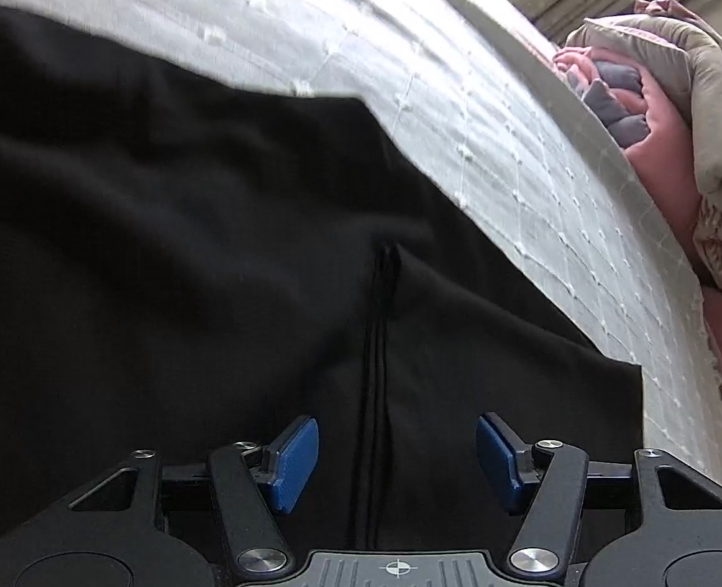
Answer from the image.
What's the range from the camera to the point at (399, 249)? 24.4 cm
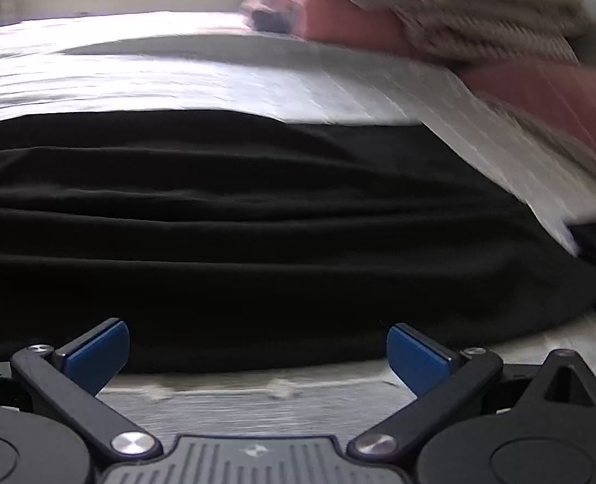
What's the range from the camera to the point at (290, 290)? 28.3 cm
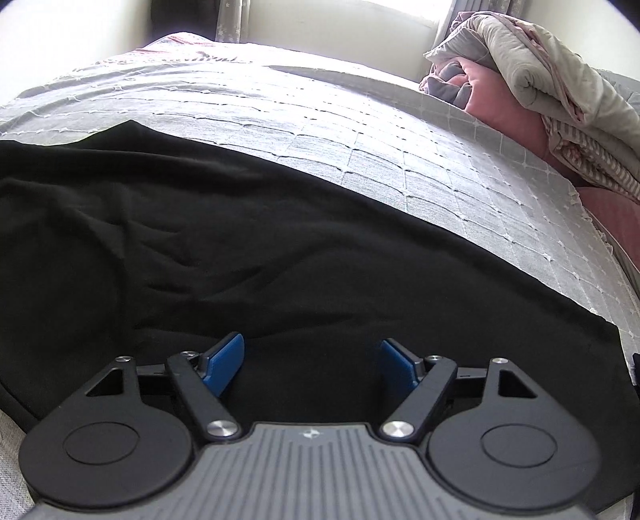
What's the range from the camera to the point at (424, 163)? 38.8 cm
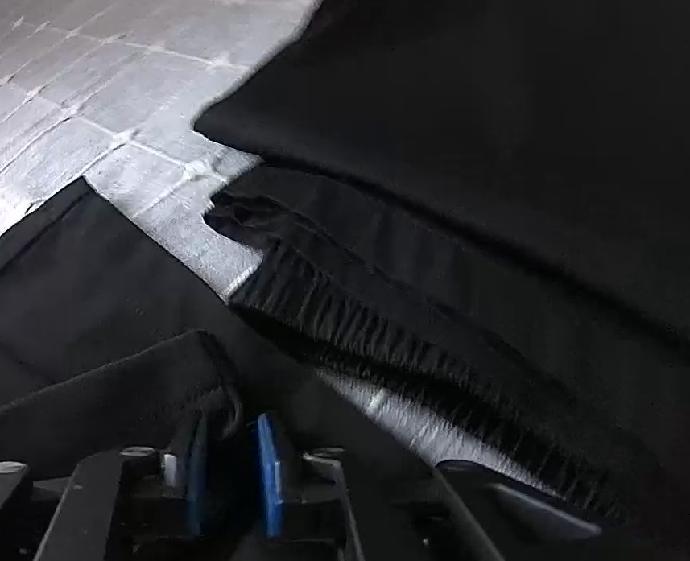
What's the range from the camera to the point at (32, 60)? 42.6 cm
